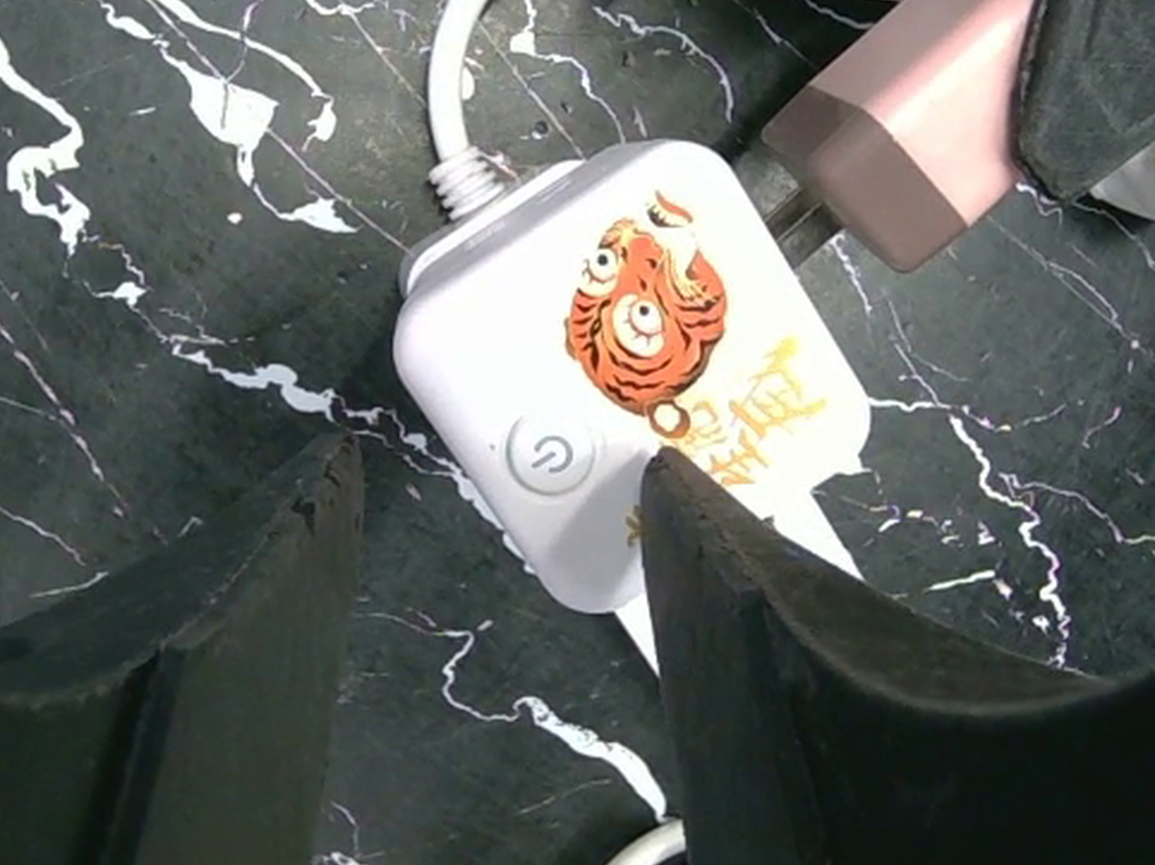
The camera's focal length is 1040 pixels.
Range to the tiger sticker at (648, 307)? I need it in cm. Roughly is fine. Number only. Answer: 15
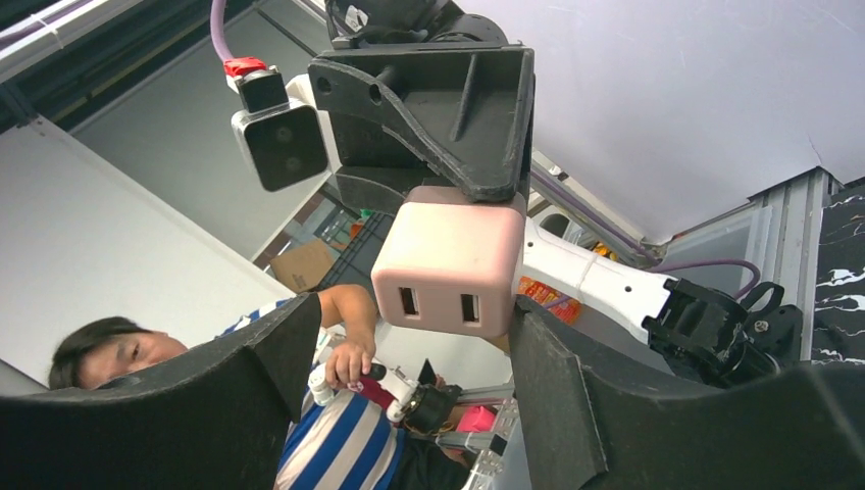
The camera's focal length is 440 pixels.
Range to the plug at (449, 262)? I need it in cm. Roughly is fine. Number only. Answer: 12
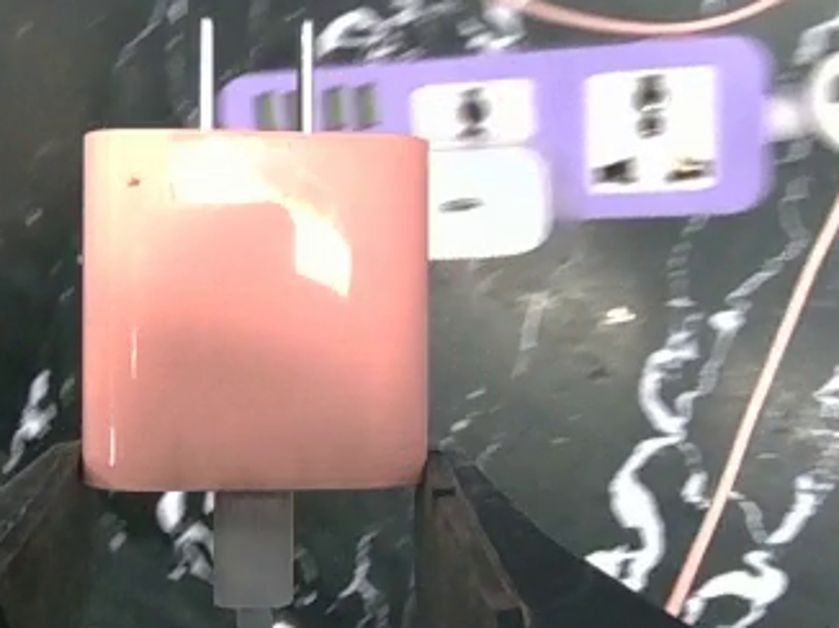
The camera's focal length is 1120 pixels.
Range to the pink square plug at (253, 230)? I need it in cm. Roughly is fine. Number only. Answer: 13
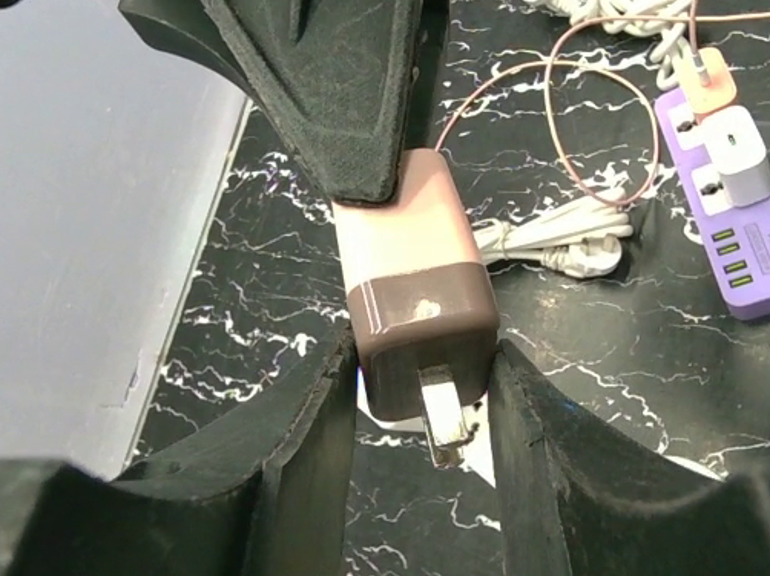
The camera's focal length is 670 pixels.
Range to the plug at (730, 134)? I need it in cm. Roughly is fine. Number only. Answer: 37
